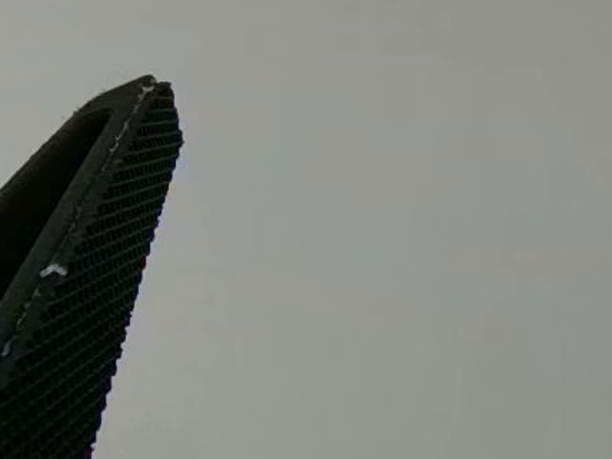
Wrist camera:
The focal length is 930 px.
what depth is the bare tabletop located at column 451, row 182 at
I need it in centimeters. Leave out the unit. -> 31.7
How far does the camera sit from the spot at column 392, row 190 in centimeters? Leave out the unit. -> 31.6
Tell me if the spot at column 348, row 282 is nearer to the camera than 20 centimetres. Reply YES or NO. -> NO
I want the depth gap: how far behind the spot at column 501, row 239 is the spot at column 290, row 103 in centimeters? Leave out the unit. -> 6.2
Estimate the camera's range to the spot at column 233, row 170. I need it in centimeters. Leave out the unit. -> 33.3
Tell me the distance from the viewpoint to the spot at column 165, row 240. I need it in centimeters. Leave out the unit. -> 31.2
